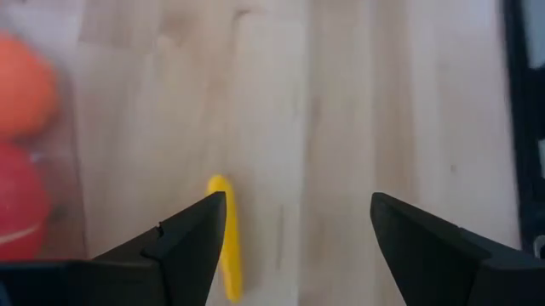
- Which is the closer of the two, pixel (459, 281) or pixel (51, 236)?
- pixel (459, 281)
- I'm wondering how far pixel (154, 218) is from pixel (451, 291). [centimeters]
- 13.7 centimetres
- I'd like the distance from the camera to pixel (519, 155). [centimeters]
- 18.1 centimetres
- Please tell me the depth of pixel (255, 35) as seen from the camera. [centimeters]
- 17.2 centimetres
- What's the distance to pixel (110, 155) from the camera position? [centimeters]
- 15.2 centimetres
